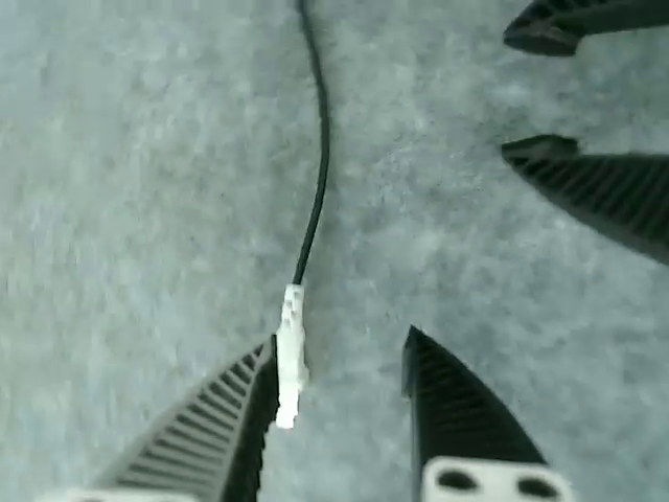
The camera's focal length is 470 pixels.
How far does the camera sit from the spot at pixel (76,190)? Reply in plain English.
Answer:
Close to 215 mm.
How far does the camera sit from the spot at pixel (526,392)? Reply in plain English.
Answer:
Close to 162 mm.
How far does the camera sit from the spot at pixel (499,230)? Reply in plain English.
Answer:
Close to 158 mm.
